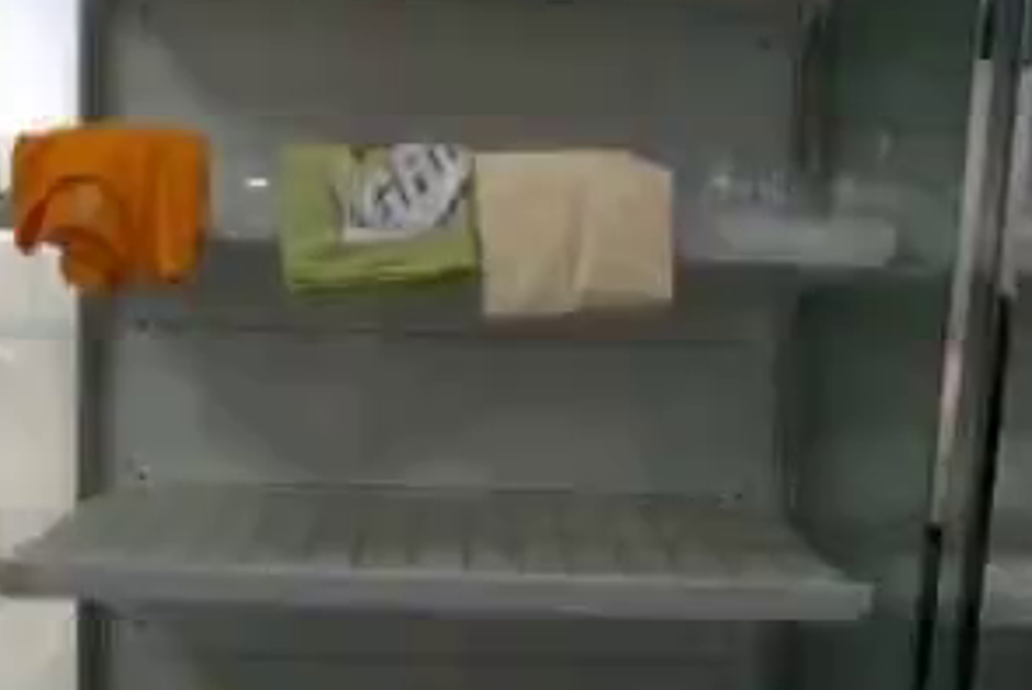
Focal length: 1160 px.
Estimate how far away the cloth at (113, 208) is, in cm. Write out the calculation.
True span ≈ 18.3 cm
Edges: (15, 208), (208, 208)
Span in pixels = 208 - 15 = 193 px
Distance = focal length × true span / span in pixels = 1160 × 18.3 / 193 = 110.0 cm
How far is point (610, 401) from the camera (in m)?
1.535
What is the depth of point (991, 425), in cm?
107.9
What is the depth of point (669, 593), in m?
1.188
